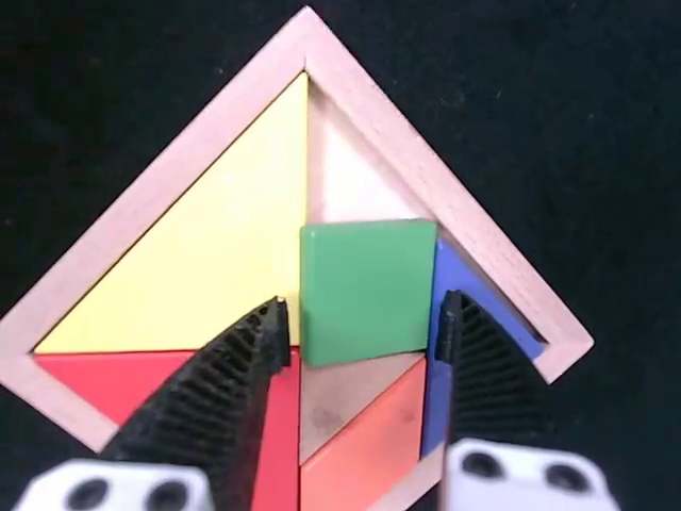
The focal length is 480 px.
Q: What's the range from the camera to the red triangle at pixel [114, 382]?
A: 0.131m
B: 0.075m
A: A
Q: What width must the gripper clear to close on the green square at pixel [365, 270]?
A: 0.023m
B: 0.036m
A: B
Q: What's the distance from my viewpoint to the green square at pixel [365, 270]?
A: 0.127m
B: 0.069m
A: A
